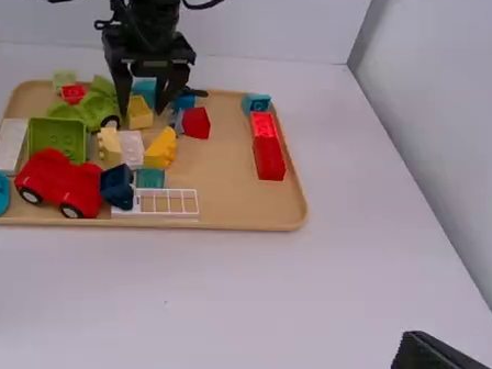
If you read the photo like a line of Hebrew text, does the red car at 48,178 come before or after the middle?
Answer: after
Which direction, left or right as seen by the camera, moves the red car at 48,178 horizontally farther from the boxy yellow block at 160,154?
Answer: left
